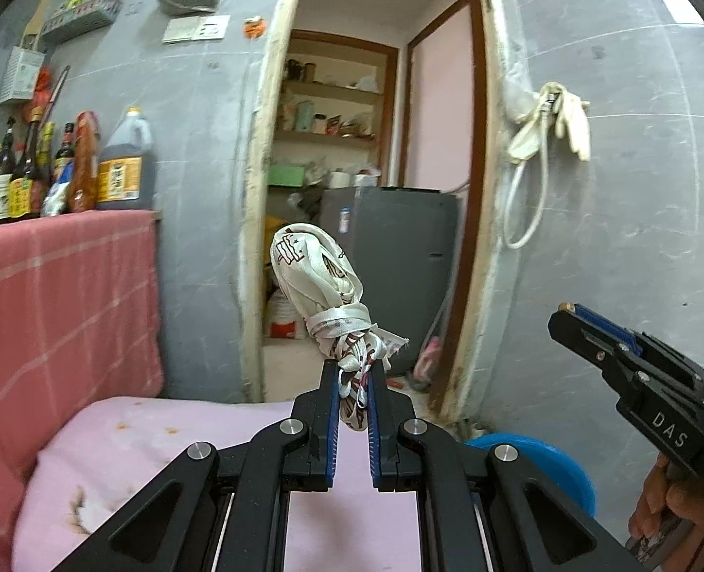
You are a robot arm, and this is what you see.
[request] Need the closer of the knotted white wrapper and the spot at (344, 200) to the camera.
[reply] the knotted white wrapper
